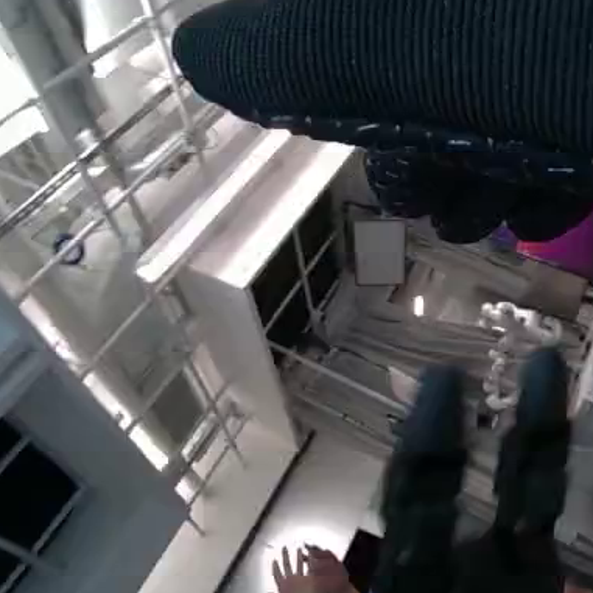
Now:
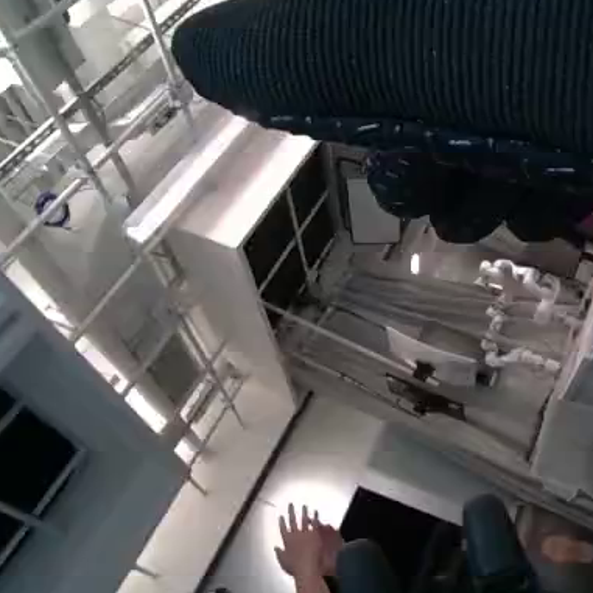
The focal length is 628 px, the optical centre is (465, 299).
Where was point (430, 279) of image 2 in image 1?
[433, 321]
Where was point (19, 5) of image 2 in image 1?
[49, 60]
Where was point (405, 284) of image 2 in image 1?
[408, 325]
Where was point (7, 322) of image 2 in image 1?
[19, 358]
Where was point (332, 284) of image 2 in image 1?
[336, 324]
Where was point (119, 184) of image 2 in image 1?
[132, 225]
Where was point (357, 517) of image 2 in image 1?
[355, 560]
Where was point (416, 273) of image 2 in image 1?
[419, 315]
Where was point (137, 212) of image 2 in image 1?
[150, 251]
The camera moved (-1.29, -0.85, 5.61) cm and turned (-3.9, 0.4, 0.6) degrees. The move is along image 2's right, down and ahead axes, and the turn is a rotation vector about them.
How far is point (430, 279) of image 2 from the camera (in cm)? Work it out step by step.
Same point in image 1: (433, 321)
Lens distortion: small
With the camera's turn undone = (433, 321) rotated by (3.9, -0.4, -0.6) degrees = (429, 279)
Parallax in x = 429 − 430 = -1 px, too small to triangulate
Estimated depth ≈ 483.5 cm
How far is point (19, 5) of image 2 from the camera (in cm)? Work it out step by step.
Same point in image 1: (49, 60)
Lens distortion: small
With the camera's turn undone = (49, 60) rotated by (3.9, -0.4, -0.6) degrees = (28, 13)
Parallax in x = 28 − 19 = 9 px, too small to triangulate
Estimated depth ≈ 204.6 cm
